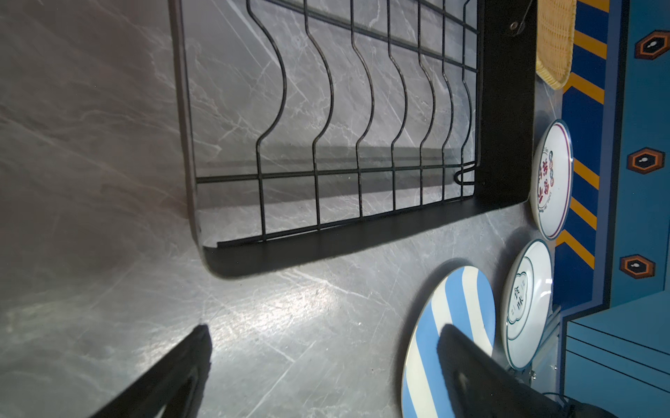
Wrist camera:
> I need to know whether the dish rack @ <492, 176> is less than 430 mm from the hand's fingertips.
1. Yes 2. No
1
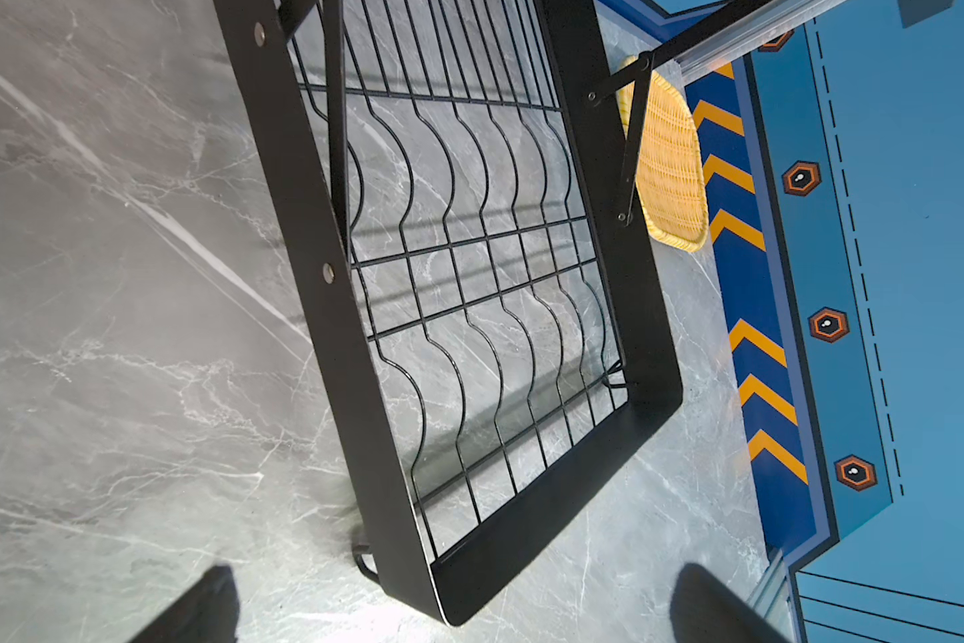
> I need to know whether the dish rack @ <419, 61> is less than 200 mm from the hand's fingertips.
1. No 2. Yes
1
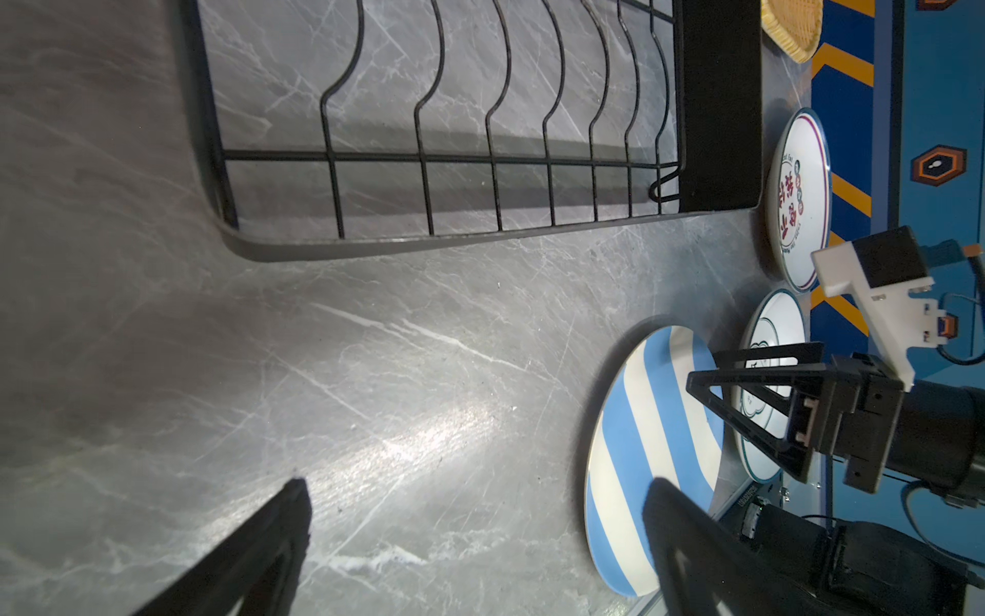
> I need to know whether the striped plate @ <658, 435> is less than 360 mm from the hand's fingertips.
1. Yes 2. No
1
